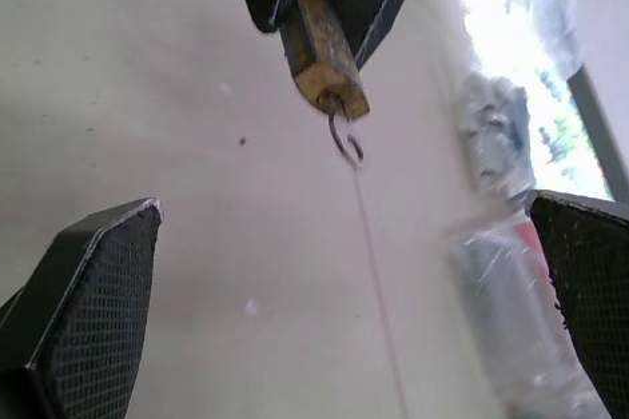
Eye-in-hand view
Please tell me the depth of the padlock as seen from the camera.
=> 108 mm.
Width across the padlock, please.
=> 13 mm.
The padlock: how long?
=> 28 mm.
